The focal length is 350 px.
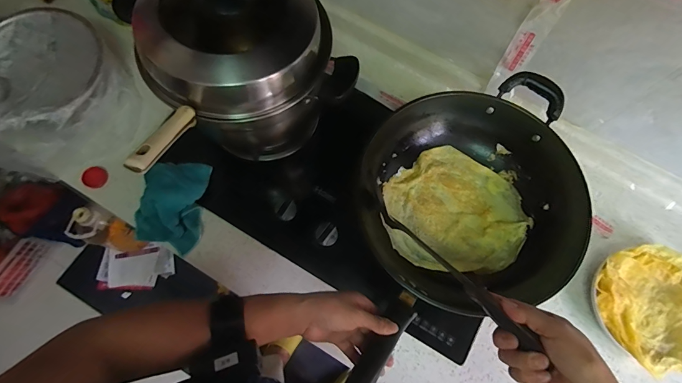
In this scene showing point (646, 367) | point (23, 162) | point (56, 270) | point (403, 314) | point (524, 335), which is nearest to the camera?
point (524, 335)

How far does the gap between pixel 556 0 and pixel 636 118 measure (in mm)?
265

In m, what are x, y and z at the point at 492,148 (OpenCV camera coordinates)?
(0.273, -0.077, 0.640)

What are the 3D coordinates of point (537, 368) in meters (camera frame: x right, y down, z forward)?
(0.193, 0.174, 0.349)

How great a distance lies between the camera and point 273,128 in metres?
0.552

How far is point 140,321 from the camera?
1.230 ft

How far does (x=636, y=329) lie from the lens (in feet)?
1.987

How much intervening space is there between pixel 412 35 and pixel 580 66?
1.020 ft

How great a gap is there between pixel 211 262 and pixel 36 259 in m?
1.176

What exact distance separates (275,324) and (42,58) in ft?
2.290

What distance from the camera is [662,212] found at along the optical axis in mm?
697

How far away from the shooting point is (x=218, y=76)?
0.459 meters

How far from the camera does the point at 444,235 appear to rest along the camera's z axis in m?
0.608

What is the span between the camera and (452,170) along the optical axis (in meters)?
0.646

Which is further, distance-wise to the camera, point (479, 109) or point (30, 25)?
point (30, 25)

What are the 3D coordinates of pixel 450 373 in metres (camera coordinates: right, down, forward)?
(0.187, 0.310, 0.605)

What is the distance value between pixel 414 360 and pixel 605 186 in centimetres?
51.6

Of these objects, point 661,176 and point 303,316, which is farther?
point 661,176

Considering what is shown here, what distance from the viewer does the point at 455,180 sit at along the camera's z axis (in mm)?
641

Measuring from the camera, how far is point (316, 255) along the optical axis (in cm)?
83.9

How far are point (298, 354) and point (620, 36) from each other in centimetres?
130.6

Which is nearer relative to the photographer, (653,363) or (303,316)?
(303,316)

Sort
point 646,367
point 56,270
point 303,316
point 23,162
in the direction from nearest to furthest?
point 303,316 < point 646,367 < point 23,162 < point 56,270
